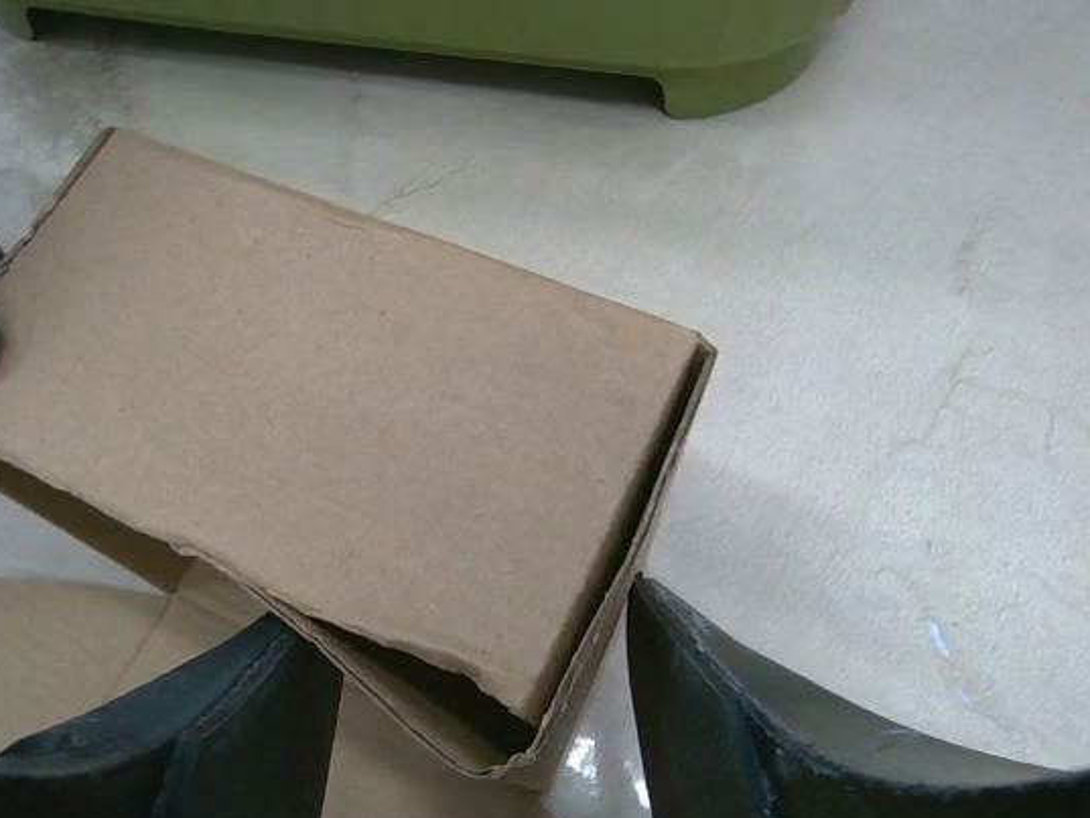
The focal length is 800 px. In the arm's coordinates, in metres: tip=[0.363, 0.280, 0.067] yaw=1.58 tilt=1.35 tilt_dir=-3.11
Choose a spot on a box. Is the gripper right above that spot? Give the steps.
Box: at (409, 437)
Where the gripper would land: (483, 595)
Offset right in the image ≈ -0.007 m
Offset up in the image ≈ 0.004 m
Image right, in the arm's axes = (cos(yaw), sin(yaw)) = (cos(1.58), sin(1.58)) = (-0.009, 1.000)
Image up, in the arm's axes = (-sin(yaw), cos(yaw)) = (-1.000, -0.009)
Move = offset right * image right + offset up * image up = -0.007 * (-0.009, 1.000) + 0.004 * (-1.000, -0.009) = (-0.004, -0.007) m
Target = tip + move = (0.363, 0.280) + (-0.004, -0.007) = (0.359, 0.273) m
Distance to move = sqrt((-0.004)^2 + (-0.007)^2) = 0.008 m
Lined up (within 0.02 m)? 0.008 < 0.02, so yes
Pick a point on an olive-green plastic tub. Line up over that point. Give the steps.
Olive-green plastic tub: at (721, 55)
Where the gripper would land: (483, 595)
Offset right in the image ≈ 0.068 m
Offset up in the image ≈ 0.171 m
Image right, in the arm's axes = (cos(yaw), sin(yaw)) = (cos(1.58), sin(1.58)) = (-0.009, 1.000)
Image up, in the arm's axes = (-sin(yaw), cos(yaw)) = (-1.000, -0.009)
Move = offset right * image right + offset up * image up = 0.068 * (-0.009, 1.000) + 0.171 * (-1.000, -0.009) = (-0.172, 0.066) m
Target = tip + move = (0.363, 0.280) + (-0.172, 0.066) = (0.191, 0.346) m
Distance to move = sqrt((-0.172)^2 + 0.066^2) = 0.184 m
Already lined up (within 0.02 m)? 0.184 >= 0.02, so no
